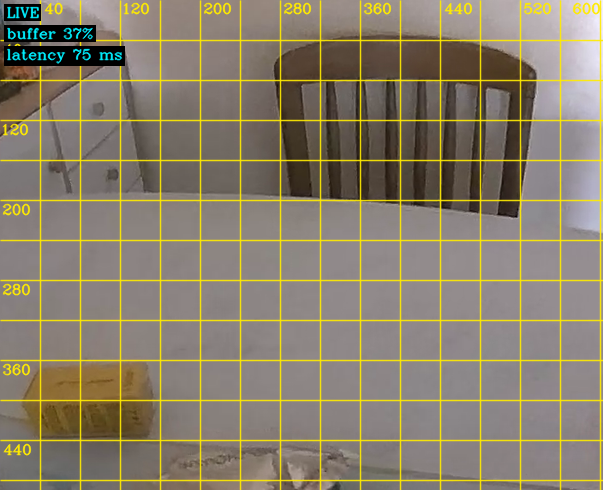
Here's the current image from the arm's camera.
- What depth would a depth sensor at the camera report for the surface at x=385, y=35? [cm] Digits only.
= 107.6
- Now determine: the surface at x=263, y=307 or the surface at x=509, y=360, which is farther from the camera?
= surface at x=263, y=307
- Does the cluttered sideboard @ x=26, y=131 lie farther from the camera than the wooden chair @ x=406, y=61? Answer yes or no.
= No.
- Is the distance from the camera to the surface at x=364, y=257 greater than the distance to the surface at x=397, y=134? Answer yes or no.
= No.
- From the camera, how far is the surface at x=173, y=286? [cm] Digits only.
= 48.1
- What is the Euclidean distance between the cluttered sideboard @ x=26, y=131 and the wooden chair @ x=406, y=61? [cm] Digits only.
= 63.4
